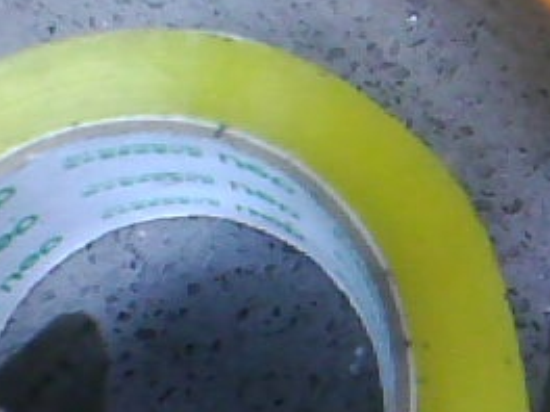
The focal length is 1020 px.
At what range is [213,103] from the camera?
0.16 meters

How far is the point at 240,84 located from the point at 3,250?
5.4 cm

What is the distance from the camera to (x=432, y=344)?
0.481 feet

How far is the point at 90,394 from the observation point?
0.357 feet

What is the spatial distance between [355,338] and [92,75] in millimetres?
70

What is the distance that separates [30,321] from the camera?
20.1cm

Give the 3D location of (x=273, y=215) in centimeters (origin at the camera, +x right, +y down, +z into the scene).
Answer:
(0.0, 0.2, 18.7)

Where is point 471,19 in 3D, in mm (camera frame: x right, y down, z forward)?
(41, -38, 208)

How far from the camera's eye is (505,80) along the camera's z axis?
0.20m

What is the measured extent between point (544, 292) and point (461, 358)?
53 millimetres

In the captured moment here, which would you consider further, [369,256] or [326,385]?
[326,385]

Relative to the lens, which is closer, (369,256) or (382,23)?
(369,256)

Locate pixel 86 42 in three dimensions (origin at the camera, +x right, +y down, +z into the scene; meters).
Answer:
(-0.030, -0.026, 0.164)

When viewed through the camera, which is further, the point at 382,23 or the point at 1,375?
the point at 382,23

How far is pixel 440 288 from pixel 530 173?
0.195ft

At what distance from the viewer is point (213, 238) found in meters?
0.20

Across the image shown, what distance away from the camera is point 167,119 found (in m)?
0.16

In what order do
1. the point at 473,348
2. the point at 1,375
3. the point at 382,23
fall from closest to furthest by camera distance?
the point at 1,375
the point at 473,348
the point at 382,23

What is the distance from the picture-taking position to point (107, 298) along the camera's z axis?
20.1cm

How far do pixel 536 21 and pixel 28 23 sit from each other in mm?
106

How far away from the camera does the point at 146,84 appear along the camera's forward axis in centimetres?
16.2

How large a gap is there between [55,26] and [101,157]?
58mm

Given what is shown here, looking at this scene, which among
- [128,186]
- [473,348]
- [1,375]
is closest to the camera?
[1,375]
